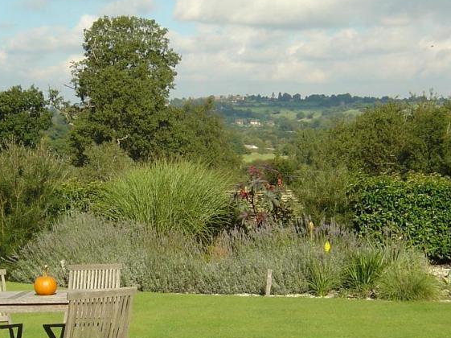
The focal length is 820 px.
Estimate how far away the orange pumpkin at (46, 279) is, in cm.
762.9
